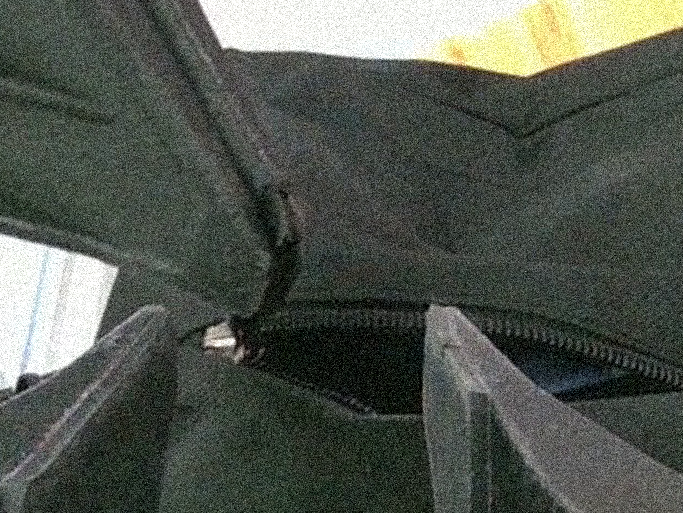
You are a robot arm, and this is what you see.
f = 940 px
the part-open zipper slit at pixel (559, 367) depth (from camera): 207 mm
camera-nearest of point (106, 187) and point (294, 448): point (106, 187)
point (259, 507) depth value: 188 mm
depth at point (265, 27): 577 mm
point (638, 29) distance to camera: 465 mm
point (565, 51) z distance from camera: 477 mm
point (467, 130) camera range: 358 mm
